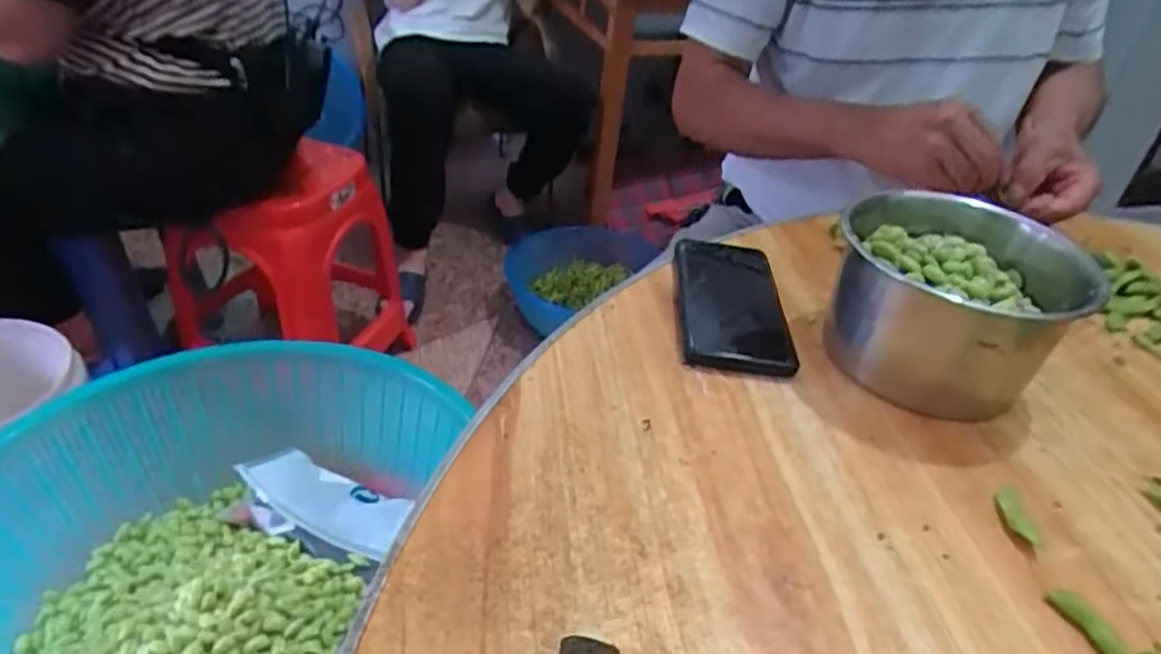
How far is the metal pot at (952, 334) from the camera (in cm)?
46.8
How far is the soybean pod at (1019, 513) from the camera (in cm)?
37.6
